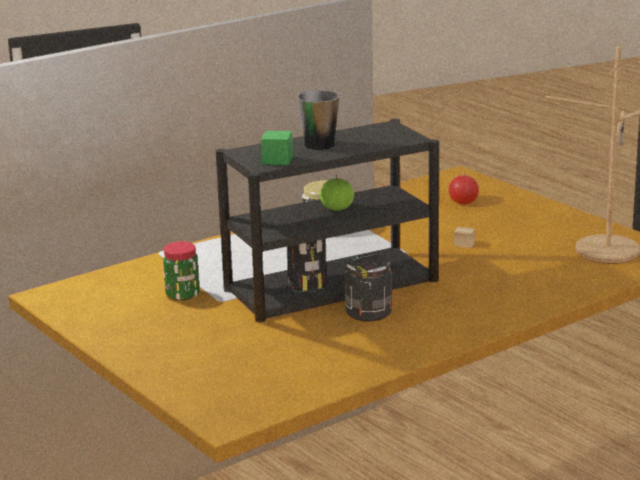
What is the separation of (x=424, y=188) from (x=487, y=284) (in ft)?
1.783

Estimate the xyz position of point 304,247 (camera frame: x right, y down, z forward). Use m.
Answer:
(-0.028, 0.014, 2.576)

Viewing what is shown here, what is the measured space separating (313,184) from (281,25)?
0.544 metres

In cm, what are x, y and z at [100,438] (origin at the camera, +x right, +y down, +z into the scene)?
(-51.9, 47.0, 333.7)

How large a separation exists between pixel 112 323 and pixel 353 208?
495 millimetres

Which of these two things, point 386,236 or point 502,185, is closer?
point 386,236

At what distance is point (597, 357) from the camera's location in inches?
161.96

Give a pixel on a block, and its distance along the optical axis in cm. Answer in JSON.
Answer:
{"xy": [464, 237], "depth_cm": 284.2}

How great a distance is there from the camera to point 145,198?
10.555 feet

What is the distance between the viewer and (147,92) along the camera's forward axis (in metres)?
3.139

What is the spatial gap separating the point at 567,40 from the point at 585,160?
1.440 metres

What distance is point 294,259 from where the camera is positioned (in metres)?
2.592

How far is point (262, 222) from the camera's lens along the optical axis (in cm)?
259.4

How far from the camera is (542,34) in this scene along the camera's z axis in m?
6.931

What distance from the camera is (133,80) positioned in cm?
310.8

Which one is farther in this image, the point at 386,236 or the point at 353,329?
the point at 386,236

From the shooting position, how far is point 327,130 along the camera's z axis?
254.5 cm

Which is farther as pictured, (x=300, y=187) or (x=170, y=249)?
(x=300, y=187)
